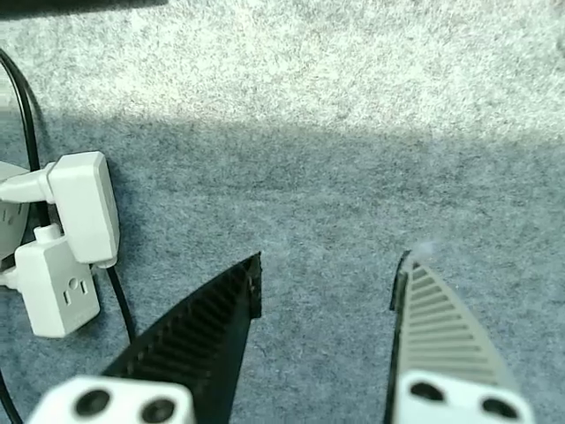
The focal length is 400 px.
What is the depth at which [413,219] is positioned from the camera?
197 mm

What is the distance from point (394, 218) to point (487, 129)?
0.058 meters

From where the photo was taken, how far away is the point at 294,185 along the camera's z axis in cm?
19.7

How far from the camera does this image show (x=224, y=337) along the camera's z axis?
9.5cm

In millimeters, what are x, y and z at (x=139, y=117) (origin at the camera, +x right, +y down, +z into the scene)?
(-69, -46, 194)

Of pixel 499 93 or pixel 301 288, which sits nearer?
pixel 499 93

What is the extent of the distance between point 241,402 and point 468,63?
0.214 m

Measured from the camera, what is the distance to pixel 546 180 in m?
0.187

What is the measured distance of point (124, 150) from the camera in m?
0.199

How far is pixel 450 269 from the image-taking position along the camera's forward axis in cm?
20.2

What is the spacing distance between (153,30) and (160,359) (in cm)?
15.3

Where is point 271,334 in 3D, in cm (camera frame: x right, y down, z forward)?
(-0.6, 6.7, 22.0)

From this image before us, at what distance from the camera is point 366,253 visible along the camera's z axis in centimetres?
20.3

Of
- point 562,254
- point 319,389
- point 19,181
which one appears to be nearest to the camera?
point 19,181

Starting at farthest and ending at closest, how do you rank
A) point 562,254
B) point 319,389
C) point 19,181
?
point 319,389 → point 562,254 → point 19,181

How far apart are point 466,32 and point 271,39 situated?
0.278 feet

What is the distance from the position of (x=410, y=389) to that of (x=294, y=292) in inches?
5.50

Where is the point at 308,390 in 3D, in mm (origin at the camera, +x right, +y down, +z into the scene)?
(15, 101, 228)

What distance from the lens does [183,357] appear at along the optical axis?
88 millimetres

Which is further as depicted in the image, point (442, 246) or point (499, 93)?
point (442, 246)

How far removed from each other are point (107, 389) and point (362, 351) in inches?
6.64

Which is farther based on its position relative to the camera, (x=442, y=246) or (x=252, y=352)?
(x=252, y=352)

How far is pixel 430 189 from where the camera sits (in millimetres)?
192
